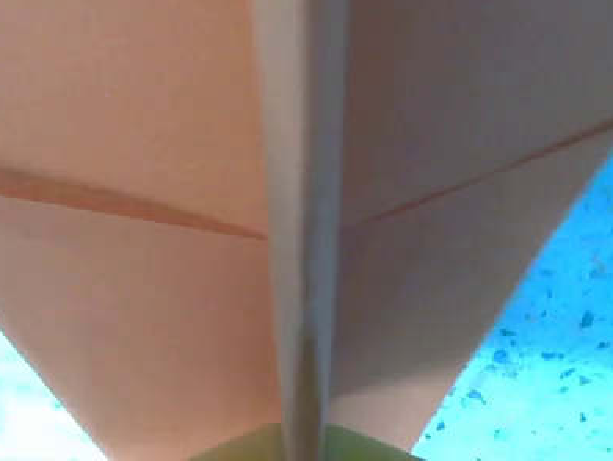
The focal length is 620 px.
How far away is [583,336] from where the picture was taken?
0.354 ft

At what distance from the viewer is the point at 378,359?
0.092 m

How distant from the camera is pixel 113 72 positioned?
0.072 m

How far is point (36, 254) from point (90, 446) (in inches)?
2.64

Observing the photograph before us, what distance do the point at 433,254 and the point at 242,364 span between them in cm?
3.1

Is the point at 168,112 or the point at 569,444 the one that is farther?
the point at 569,444

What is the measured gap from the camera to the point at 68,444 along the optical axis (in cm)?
12.8

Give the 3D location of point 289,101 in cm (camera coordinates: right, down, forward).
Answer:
(-0.2, -1.6, 7.5)

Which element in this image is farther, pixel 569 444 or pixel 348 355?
pixel 569 444

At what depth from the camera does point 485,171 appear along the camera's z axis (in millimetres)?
82

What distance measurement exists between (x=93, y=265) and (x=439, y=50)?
5.1 centimetres

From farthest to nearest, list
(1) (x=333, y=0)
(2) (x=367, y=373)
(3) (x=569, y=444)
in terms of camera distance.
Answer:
(3) (x=569, y=444) > (2) (x=367, y=373) > (1) (x=333, y=0)

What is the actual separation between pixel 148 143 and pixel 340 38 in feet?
0.086

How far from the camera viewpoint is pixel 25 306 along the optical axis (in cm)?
8.2

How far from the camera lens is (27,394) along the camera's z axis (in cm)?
12.4

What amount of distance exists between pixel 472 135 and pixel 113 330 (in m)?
0.055

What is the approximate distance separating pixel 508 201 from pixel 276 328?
0.036m

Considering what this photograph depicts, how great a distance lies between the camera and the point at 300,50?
7.3 cm

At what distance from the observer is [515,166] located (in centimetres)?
8.3

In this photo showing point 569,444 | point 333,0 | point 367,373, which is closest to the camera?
point 333,0

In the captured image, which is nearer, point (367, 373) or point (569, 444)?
point (367, 373)

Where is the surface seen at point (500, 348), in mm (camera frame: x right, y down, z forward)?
(35, 21, 110)

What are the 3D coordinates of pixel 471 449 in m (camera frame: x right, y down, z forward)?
(0.032, 0.043, 0.120)
